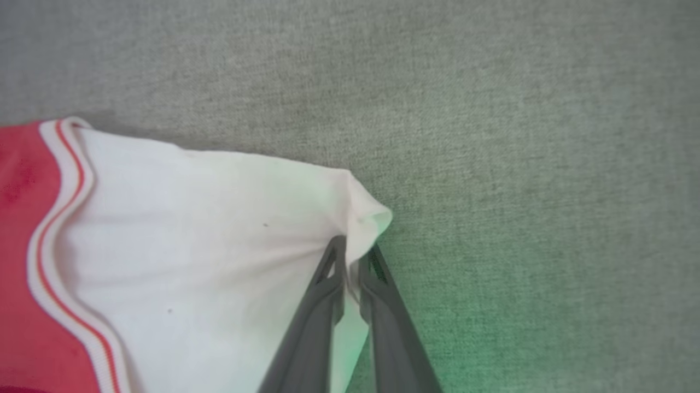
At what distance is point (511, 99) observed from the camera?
8.9cm

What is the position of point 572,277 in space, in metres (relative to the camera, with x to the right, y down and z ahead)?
(0.073, 0.027, 0.086)

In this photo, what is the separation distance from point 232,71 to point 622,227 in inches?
5.69

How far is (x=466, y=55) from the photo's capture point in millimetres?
91

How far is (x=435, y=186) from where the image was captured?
0.297 feet

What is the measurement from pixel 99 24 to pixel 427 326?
0.175 meters

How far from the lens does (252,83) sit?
0.097 metres

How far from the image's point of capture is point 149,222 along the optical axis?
3.70 inches

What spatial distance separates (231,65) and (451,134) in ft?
0.271

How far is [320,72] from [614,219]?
0.362ft

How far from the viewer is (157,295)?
0.094m

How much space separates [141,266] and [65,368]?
5.1 centimetres

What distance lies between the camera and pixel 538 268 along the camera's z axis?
3.44 inches

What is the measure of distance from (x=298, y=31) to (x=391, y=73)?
37 millimetres

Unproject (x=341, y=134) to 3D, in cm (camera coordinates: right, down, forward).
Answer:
(-0.3, -2.1, 9.4)

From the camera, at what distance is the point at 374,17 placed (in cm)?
9.4

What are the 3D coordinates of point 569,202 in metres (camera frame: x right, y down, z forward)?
(0.072, 0.002, 0.087)

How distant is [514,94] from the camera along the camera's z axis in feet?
0.293
